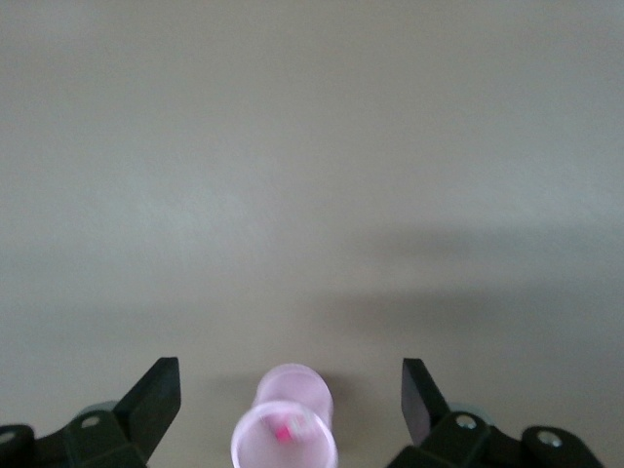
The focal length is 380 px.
Teleop question: on the wrist feed, do I drive up or down to aim at the pink cup?
Down
How far do the fingertips need to slide left or right to match up with the pink cup? Give it in m.
Left by 0.022 m
Approach-axis distance from fingertips to the pink cup, please. Give it in m.
0.226 m
